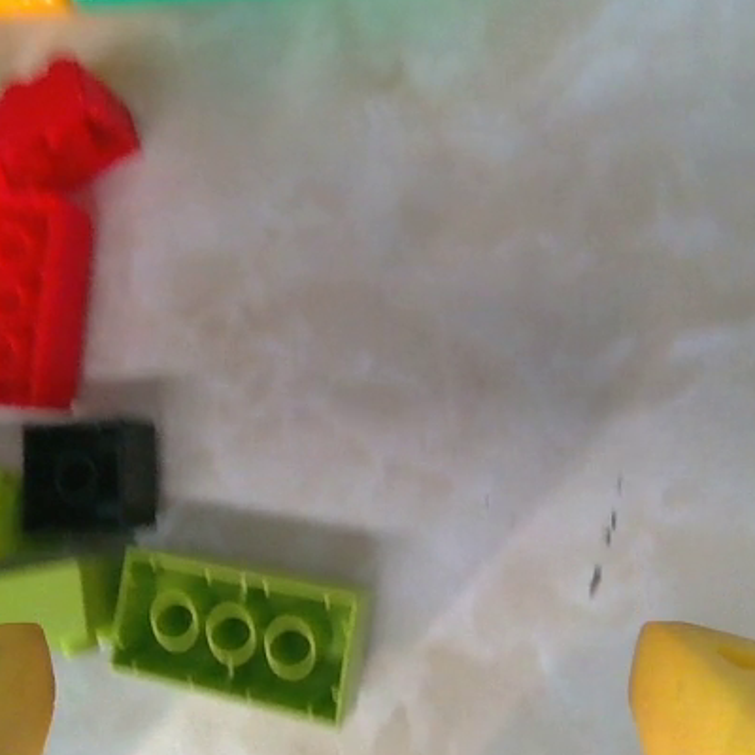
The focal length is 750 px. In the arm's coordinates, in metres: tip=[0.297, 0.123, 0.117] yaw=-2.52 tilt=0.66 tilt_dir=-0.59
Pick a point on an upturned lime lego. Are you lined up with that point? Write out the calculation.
Upturned lime lego: at (234, 635)
Where the gripper would land if lowered straight down: (449, 576)
Error right in the picture ~ -0.053 m
Error up in the picture ~ -0.015 m
Picture right, in the arm's axes = (cos(yaw), sin(yaw)) = (cos(-2.52), sin(-2.52)) = (-0.813, -0.582)
Picture up, in the arm's axes = (-sin(yaw), cos(yaw)) = (0.582, -0.813)
Move = error right * picture right + error up * picture up = -0.053 * (-0.813, -0.582) + (-0.015) * (0.582, -0.813) = (0.034, 0.043) m
Goal = tip + move = (0.297, 0.123) + (0.034, 0.043) = (0.331, 0.166) m
Length of the move = sqrt(0.034**2 + 0.043**2) = 0.055 m
Lined up (within 0.02 m)? 0.055 >= 0.02, so no
